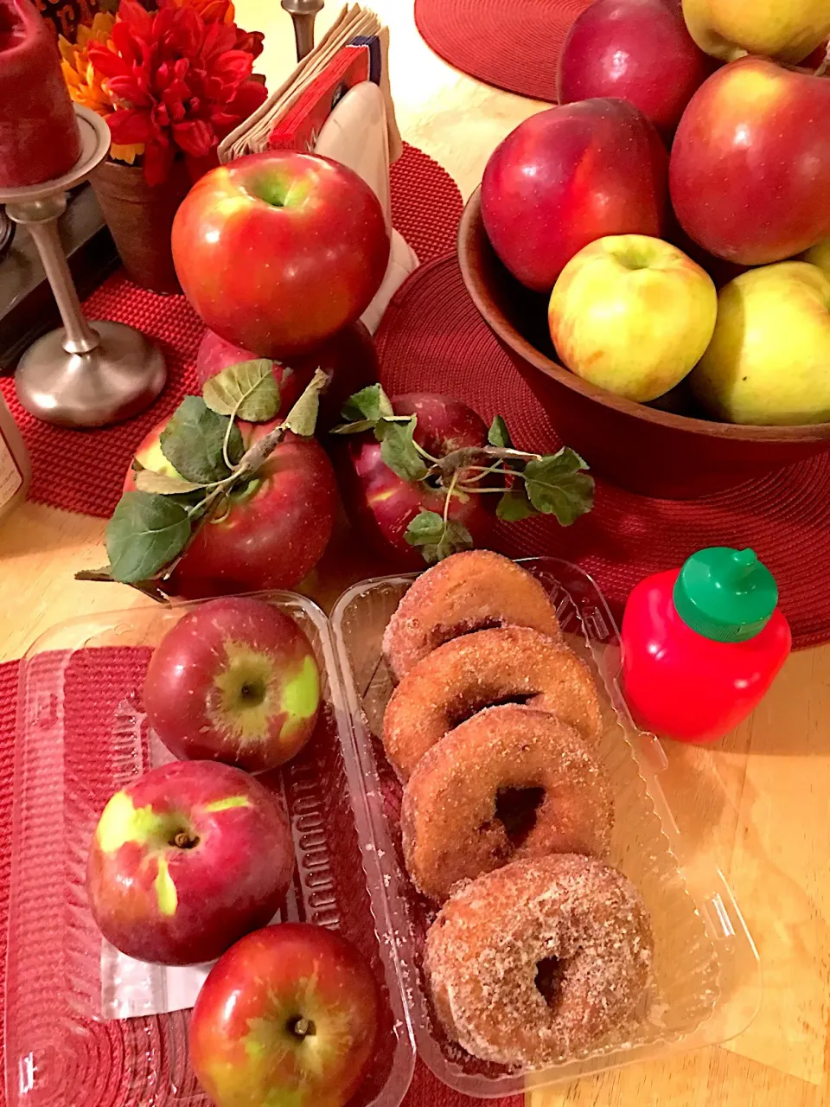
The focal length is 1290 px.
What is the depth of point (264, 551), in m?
0.514
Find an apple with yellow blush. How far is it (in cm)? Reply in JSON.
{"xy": [188, 861], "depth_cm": 44.3}
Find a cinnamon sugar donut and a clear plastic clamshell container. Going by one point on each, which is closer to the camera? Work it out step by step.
Cinnamon sugar donut: pixel (540, 960), depth ~ 43.6 cm
Clear plastic clamshell container: pixel (637, 850), depth ~ 49.1 cm
Comparison: 43.6 < 49.1
Answer: cinnamon sugar donut
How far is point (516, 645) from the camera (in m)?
0.483
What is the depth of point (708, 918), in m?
0.473
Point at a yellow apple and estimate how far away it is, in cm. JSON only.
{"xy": [632, 315], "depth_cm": 47.8}
